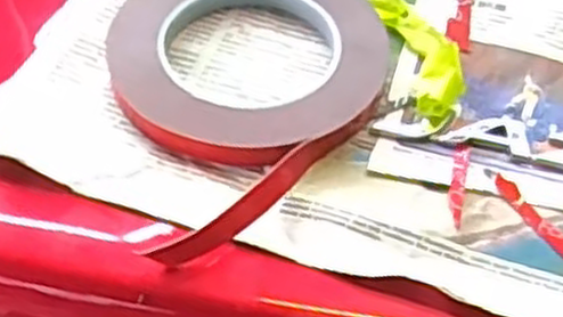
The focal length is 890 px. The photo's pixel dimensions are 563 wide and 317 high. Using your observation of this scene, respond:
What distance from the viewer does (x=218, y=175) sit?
36.6cm

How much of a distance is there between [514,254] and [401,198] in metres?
0.050

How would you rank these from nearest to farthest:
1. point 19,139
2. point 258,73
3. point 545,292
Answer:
point 545,292
point 19,139
point 258,73

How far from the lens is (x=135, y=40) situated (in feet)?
1.316

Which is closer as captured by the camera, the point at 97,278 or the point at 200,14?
the point at 97,278

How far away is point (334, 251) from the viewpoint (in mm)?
342

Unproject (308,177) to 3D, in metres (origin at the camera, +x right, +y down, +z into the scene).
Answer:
(0.011, 0.008, 0.366)

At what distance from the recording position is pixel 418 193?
36.1 cm

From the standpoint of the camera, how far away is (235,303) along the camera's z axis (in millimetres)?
332

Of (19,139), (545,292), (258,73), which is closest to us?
(545,292)

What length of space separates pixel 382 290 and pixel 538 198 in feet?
0.263

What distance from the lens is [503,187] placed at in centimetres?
36.3

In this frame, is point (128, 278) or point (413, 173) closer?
point (128, 278)

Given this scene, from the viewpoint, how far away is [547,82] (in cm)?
41.1

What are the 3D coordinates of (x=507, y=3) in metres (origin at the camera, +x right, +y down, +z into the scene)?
(0.115, -0.079, 0.441)

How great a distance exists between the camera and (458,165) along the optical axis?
371mm

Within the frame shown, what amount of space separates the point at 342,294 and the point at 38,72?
0.170 meters

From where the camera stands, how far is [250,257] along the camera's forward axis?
0.340m

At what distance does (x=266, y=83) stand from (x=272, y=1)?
0.046 metres

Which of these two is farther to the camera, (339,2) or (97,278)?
(339,2)

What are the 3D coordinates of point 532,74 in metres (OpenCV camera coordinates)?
(0.120, -0.040, 0.414)

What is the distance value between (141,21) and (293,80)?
7.4 centimetres

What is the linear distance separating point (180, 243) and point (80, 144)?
0.228 feet
